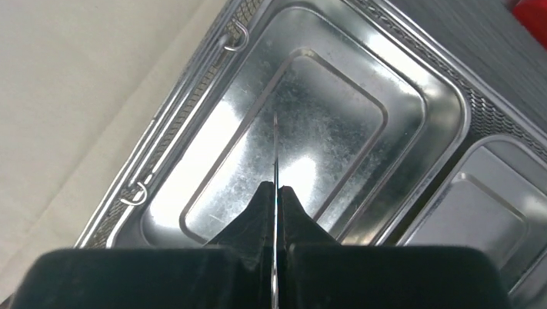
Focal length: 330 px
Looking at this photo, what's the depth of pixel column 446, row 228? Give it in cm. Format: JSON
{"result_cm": 28.2}
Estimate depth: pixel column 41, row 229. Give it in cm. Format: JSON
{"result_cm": 26.7}
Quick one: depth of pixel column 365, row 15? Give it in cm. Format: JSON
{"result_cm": 19.8}
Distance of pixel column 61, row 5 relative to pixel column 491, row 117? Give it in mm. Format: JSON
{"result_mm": 309}
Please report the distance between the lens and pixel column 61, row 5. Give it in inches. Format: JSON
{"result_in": 9.3}
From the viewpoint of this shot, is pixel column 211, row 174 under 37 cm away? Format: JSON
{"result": true}
